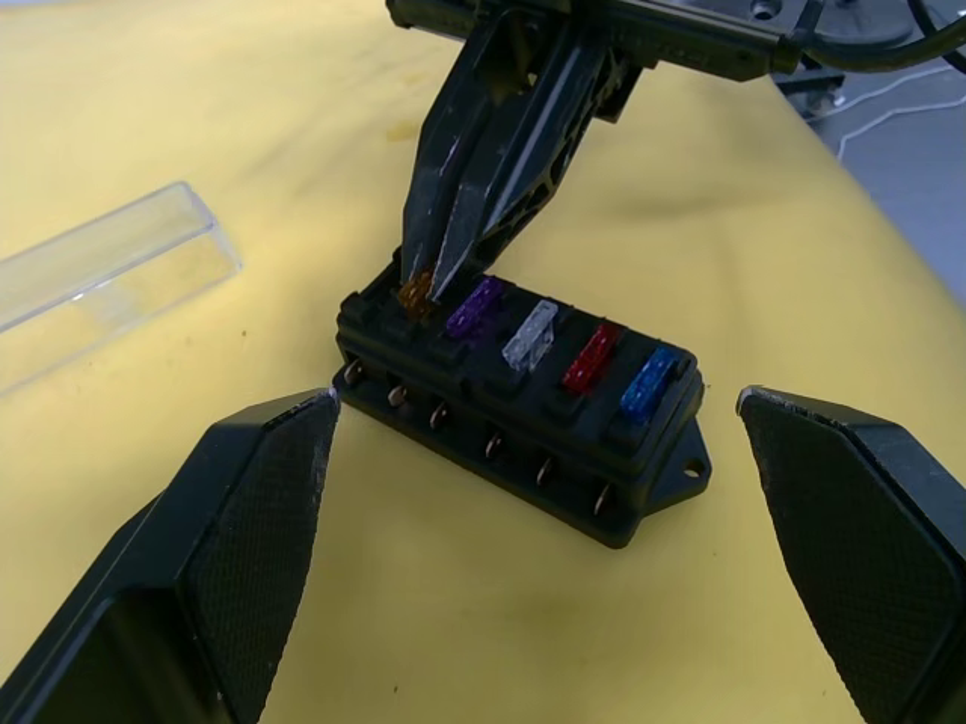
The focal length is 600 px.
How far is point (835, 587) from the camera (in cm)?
7.5
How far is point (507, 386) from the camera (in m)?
0.142
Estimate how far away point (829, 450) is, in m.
0.077
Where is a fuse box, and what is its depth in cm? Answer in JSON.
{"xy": [568, 408], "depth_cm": 13.7}
